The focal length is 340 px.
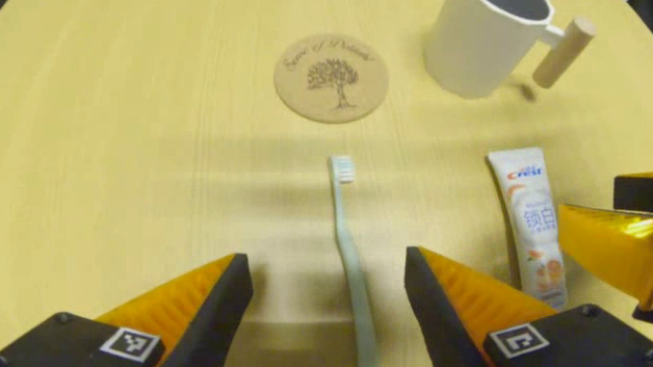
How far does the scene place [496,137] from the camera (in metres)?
0.26

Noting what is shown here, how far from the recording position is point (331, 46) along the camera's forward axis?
0.28 meters

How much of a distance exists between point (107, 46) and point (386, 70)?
288 millimetres

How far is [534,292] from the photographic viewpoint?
192 mm

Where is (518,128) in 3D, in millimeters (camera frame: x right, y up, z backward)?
(176, 49, -265)

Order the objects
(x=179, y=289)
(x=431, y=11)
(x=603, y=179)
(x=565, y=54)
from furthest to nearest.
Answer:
1. (x=431, y=11)
2. (x=603, y=179)
3. (x=565, y=54)
4. (x=179, y=289)

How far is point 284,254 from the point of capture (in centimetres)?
22.1

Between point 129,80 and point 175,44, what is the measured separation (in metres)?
0.06

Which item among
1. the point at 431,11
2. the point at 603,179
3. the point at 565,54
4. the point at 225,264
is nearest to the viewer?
the point at 225,264

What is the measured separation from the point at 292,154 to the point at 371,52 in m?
0.13

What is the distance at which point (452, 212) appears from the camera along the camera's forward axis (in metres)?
0.24

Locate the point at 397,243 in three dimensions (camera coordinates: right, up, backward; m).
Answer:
(0.049, -0.049, -0.228)

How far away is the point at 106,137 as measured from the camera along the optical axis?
9.29 inches

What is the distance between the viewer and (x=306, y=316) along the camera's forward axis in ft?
0.68

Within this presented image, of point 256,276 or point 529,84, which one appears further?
point 529,84

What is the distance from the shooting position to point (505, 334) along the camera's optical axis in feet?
0.27

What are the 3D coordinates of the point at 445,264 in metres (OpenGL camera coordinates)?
(0.054, -0.044, -0.143)

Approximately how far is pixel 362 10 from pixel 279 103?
15.4 centimetres

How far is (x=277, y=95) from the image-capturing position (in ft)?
0.85

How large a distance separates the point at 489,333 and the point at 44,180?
0.33 metres

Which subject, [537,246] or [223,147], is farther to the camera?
[223,147]

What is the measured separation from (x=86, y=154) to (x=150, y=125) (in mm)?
67
